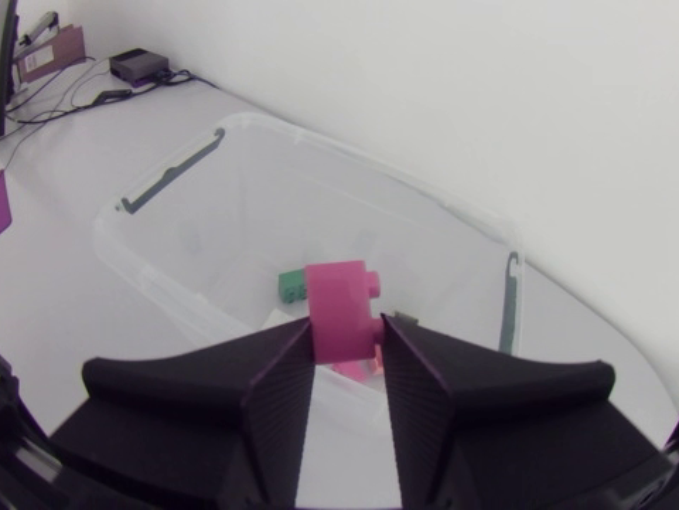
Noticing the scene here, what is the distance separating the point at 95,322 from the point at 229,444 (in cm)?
37.2

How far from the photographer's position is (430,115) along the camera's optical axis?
1.462 feet

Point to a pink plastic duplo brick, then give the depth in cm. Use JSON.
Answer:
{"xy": [343, 301], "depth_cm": 9.6}

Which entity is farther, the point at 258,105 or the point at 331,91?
the point at 258,105

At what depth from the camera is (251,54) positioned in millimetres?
564

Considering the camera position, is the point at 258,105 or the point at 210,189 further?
the point at 258,105

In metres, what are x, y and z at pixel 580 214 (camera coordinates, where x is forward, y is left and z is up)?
(0.382, -0.361, 0.056)

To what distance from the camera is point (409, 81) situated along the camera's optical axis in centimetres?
43.0

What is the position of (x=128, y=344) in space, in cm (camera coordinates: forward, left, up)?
(28.6, 23.0, -10.0)

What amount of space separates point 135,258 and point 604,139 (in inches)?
20.21

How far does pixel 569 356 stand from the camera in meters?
0.368

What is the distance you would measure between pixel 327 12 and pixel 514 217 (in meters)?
0.457

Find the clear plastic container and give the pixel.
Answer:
[183, 199]

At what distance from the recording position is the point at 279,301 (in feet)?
1.176

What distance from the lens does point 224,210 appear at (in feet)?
1.017

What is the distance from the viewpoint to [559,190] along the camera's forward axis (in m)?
0.386

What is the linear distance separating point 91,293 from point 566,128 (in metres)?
0.649

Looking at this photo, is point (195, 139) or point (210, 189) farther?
point (210, 189)

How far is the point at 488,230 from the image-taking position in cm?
24.7
